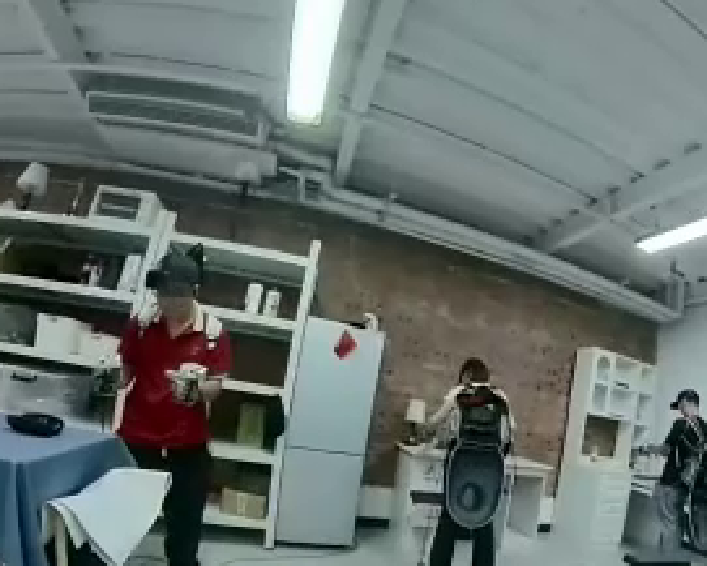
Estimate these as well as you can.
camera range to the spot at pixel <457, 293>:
137 inches
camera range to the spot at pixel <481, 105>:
95 inches
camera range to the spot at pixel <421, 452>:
102 inches
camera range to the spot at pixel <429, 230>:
130 inches
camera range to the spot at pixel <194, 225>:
129 inches
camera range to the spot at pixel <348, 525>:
90 inches
